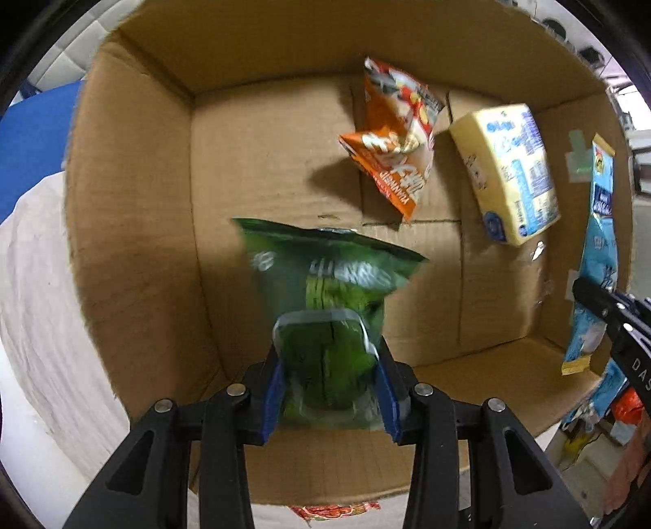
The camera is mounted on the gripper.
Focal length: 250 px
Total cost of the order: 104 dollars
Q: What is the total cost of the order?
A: The order costs 104 dollars in total.
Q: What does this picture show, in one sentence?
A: A black gripper reaches into an open cardboard box and is at a green packet, with orange, yellow and blue packages also in view.
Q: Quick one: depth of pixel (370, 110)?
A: 5.1 inches
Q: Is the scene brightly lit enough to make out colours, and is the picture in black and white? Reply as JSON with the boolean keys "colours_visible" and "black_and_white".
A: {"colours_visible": true, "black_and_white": false}
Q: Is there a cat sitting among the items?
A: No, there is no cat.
